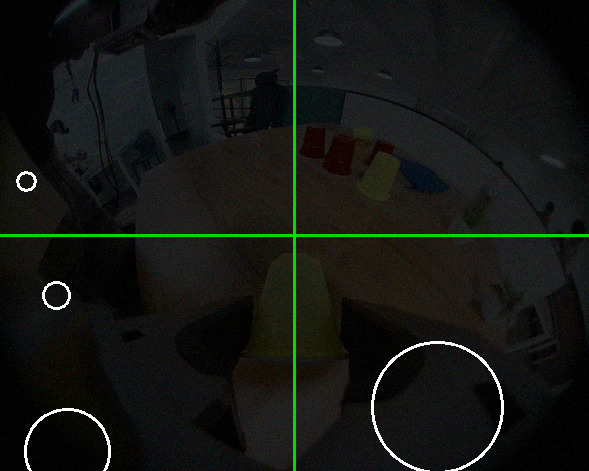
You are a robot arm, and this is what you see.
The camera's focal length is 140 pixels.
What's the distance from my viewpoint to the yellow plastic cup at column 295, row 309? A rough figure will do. 8 centimetres
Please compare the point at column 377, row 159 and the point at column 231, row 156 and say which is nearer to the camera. the point at column 377, row 159
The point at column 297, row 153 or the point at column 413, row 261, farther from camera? the point at column 297, row 153
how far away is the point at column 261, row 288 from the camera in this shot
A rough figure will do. 13 centimetres
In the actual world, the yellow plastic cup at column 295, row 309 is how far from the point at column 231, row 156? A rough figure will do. 38 centimetres
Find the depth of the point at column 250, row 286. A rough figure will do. 13 centimetres
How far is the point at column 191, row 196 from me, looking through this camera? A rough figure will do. 21 centimetres
